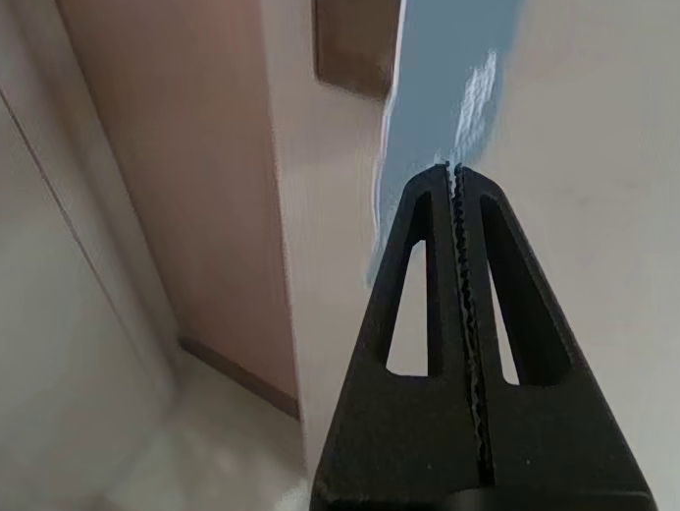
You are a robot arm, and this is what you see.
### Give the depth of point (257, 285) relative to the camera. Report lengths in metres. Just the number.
0.850

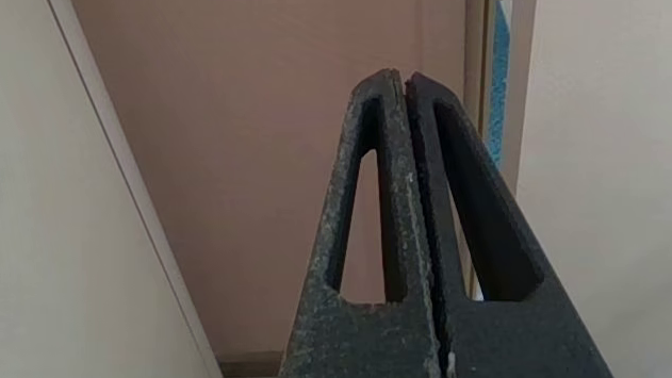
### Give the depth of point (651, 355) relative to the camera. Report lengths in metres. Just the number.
0.726

